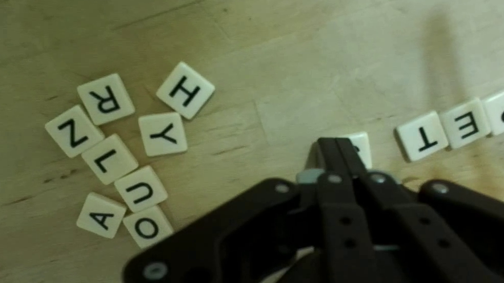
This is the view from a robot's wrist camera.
What's the tile located at (103,211)'s width? Report lengths in cm. Tell me briefly.
Best guess: 1.9 centimeters.
